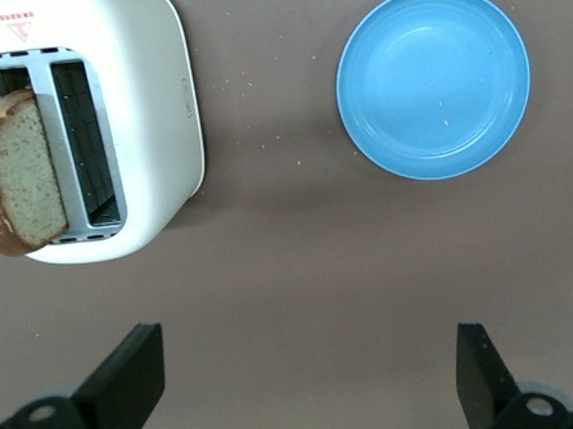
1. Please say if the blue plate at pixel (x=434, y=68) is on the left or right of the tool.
Right
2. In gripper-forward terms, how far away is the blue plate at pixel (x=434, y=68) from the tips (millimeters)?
368mm
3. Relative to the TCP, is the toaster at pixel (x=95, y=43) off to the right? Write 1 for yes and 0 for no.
0
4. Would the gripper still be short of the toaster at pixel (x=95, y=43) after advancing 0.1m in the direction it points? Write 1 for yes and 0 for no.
1
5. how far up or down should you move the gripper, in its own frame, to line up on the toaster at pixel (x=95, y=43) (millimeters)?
Up: 118mm
